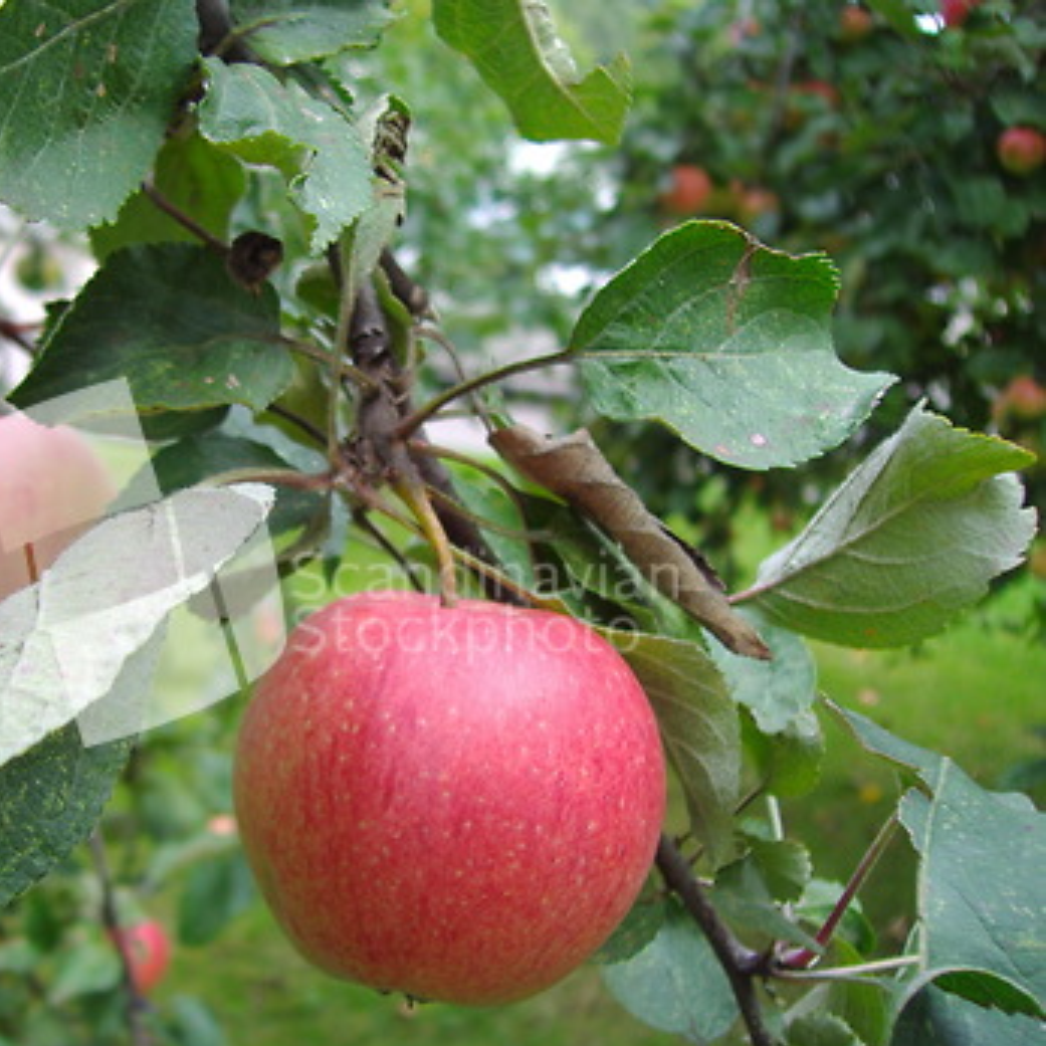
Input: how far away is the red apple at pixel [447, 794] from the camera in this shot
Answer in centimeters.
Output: 30.4
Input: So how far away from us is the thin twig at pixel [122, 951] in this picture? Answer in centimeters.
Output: 66.9
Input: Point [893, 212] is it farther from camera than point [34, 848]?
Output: yes
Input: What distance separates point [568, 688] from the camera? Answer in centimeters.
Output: 31.1
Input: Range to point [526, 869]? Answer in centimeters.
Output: 30.6
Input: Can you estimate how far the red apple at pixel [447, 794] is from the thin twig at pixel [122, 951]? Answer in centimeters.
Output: 38.8
